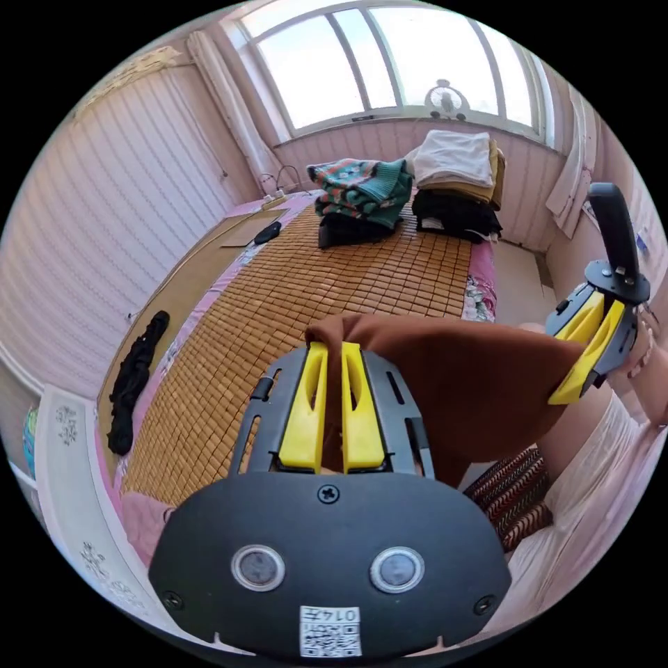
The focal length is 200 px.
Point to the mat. (313,299)
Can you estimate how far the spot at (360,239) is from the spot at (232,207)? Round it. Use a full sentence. The actual distance between the spot at (232,207) and the spot at (360,239) is close to 157 cm.
